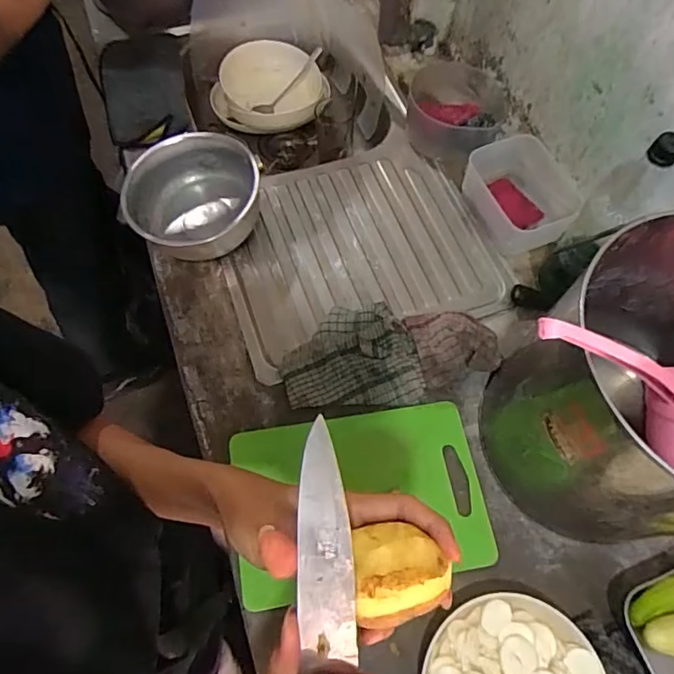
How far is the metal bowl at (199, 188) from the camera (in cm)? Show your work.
Opposite edges: (120, 194), (259, 194)
True size ~ 19.8 cm
Apparent size = 259 - 120 = 139 px
Focal length ~ 520 px
Distance = focal length * true size / apparent size = 520 * 19.8 / 139 = 74.1 cm
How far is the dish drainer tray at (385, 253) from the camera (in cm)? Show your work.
Opposite edges: (230, 294), (472, 215)
True size ~ 38.4 cm
Apparent size = sqrt((472 - 230)**2 + (294 - 215)**2) = 255 px
Distance = focal length * true size / apparent size = 520 * 38.4 / 255 = 78.3 cm
